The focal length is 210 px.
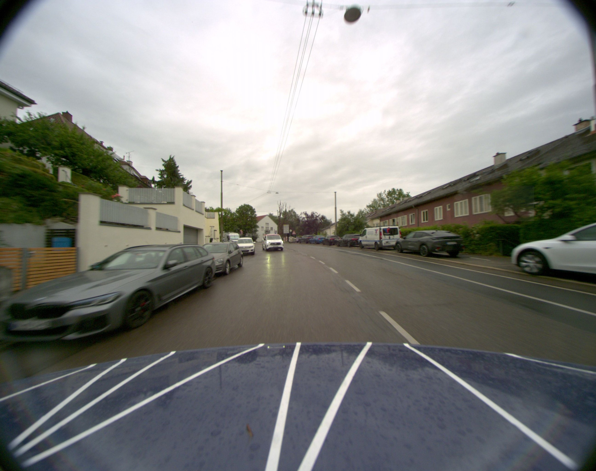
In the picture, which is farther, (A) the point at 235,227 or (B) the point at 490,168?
(A) the point at 235,227

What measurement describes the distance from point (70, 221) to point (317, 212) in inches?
2550

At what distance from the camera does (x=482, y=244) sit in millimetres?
11939

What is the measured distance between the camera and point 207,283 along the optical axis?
6888mm

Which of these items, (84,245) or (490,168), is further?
(490,168)

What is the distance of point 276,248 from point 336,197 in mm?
16210

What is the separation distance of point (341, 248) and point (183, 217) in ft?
48.4

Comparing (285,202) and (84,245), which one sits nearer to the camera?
(84,245)

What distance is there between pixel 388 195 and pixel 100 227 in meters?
60.0

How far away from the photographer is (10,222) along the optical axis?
605cm

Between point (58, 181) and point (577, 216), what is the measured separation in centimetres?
2513

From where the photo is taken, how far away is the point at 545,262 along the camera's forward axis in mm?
5992

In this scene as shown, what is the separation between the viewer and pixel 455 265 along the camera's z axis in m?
9.21

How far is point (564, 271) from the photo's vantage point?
5616mm

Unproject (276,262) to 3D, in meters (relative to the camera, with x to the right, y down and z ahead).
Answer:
(-1.52, 1.63, 14.11)

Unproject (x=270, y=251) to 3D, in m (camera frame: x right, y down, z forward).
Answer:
(-3.39, 1.55, 24.41)

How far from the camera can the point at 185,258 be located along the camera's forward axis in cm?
595

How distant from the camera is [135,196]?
12.7m

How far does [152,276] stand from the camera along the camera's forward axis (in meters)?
4.59

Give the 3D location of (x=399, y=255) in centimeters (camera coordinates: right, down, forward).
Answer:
(660, 114, 1371)

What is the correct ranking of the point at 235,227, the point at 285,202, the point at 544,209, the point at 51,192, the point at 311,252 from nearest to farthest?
1. the point at 51,192
2. the point at 544,209
3. the point at 311,252
4. the point at 285,202
5. the point at 235,227

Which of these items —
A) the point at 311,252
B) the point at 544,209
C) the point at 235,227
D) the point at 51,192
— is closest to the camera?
the point at 51,192

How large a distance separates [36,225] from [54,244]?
904mm
